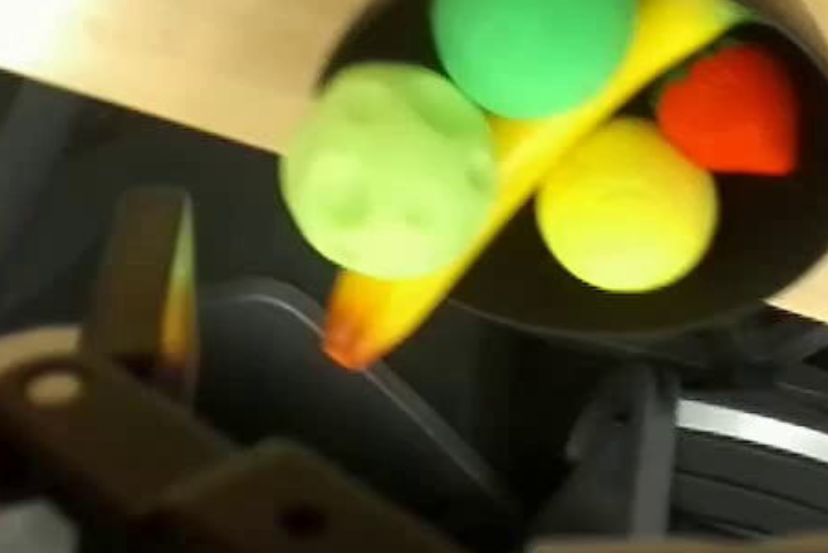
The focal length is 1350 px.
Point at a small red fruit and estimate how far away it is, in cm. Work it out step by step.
Pixel: (733, 111)
Edge pixels: (654, 109), (797, 109)
Span in pixels = 797 − 654 = 143 px
Real span ≈ 4.5 cm
Depth = focal length × real span ÷ span in pixels = 1350 × 4.5 ÷ 143 = 42.5 cm
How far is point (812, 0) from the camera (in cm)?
42.0
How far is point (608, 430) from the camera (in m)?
1.121
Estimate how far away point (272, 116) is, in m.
0.514
